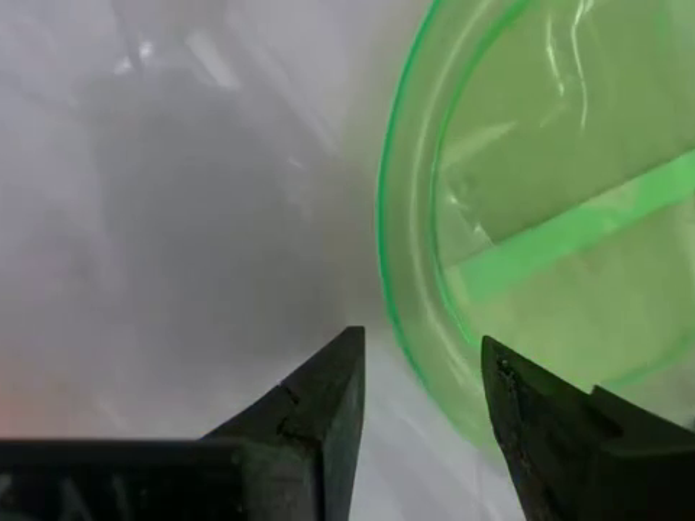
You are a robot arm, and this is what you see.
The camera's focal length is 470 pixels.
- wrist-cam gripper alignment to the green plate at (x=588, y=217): right by 2.1 inches / up by 0.8 inches
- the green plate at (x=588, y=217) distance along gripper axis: 1.6 inches
